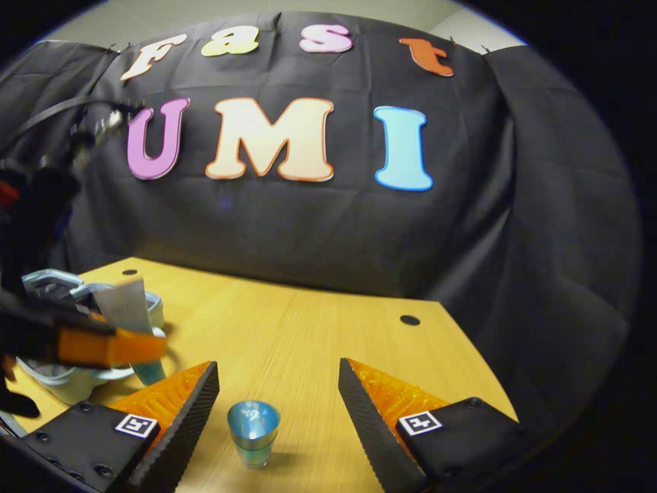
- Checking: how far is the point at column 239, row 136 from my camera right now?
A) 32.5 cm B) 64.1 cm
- B
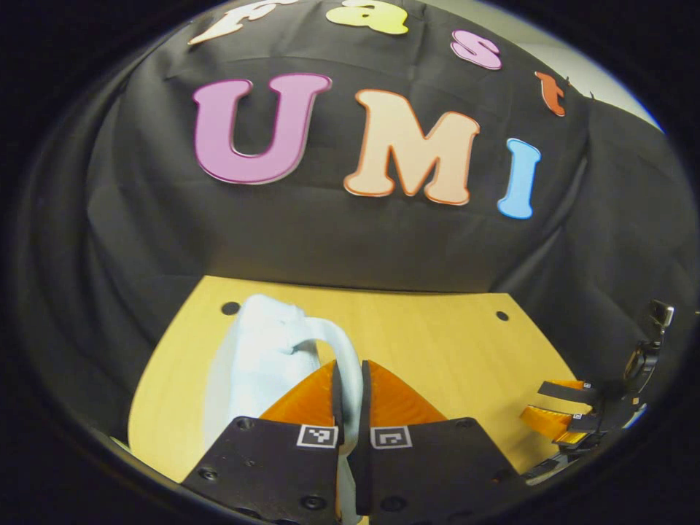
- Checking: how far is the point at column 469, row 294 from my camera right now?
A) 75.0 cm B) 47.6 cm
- A
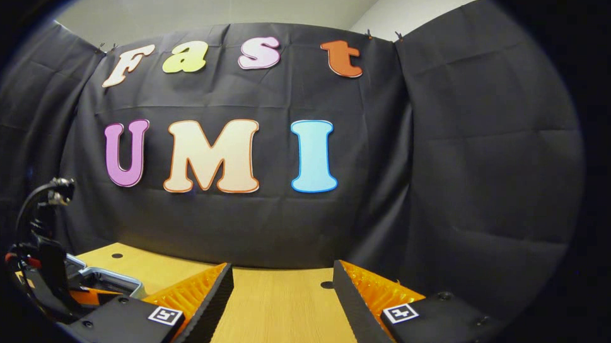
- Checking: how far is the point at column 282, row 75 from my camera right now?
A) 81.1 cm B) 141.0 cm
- A
